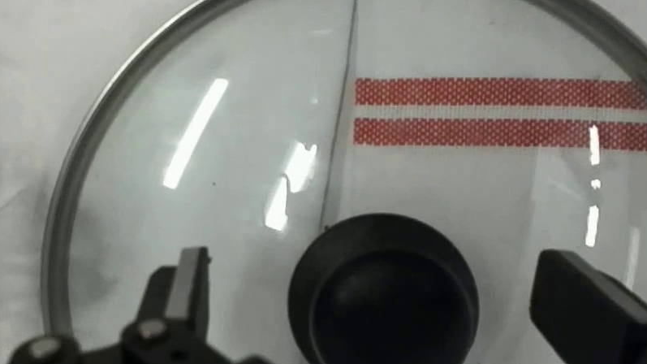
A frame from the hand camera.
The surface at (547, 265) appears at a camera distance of 16.1 centimetres.
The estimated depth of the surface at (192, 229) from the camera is 22.7 centimetres.
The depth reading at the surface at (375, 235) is 18.9 centimetres.
